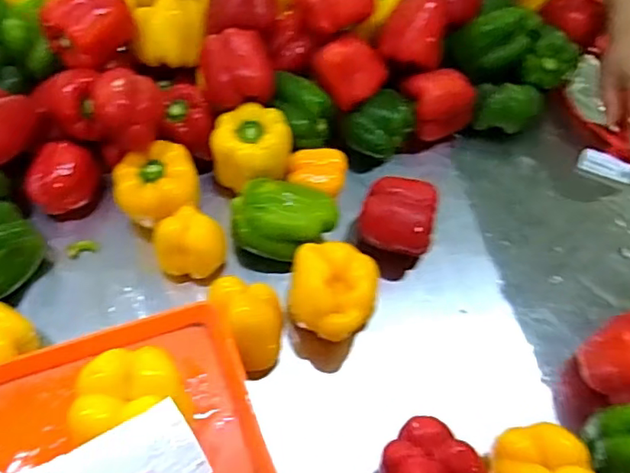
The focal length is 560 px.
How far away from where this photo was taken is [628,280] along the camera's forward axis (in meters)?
0.752

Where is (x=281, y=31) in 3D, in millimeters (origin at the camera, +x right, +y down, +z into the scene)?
(-49, -276, 758)

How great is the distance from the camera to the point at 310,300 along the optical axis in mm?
580

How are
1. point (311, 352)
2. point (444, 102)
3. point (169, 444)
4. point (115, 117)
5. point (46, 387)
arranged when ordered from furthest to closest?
point (444, 102)
point (311, 352)
point (115, 117)
point (46, 387)
point (169, 444)

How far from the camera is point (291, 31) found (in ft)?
2.472

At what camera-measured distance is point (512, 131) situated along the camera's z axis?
82.3 centimetres

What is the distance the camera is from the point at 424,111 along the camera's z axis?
2.531ft

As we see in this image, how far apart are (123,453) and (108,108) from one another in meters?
0.444

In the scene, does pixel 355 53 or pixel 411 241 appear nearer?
pixel 411 241

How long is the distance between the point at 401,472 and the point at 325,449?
174 mm

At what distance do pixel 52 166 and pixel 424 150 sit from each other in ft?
1.644

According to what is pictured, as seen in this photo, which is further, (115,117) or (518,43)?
(518,43)

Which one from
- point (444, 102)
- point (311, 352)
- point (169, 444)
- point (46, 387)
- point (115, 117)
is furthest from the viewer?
point (444, 102)

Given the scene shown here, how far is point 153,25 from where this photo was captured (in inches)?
27.48

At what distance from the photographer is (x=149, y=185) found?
0.637 meters

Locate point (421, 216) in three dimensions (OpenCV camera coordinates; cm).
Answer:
(11.3, -2.2, 64.0)

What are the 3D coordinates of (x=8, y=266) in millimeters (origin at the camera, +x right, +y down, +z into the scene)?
(-350, 34, 597)

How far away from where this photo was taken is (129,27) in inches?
28.13

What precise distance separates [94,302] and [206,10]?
15.90 inches

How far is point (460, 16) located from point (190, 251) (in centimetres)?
50.3

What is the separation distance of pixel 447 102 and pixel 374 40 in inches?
4.98

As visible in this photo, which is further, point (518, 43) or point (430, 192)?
point (518, 43)

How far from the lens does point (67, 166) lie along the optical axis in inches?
25.89
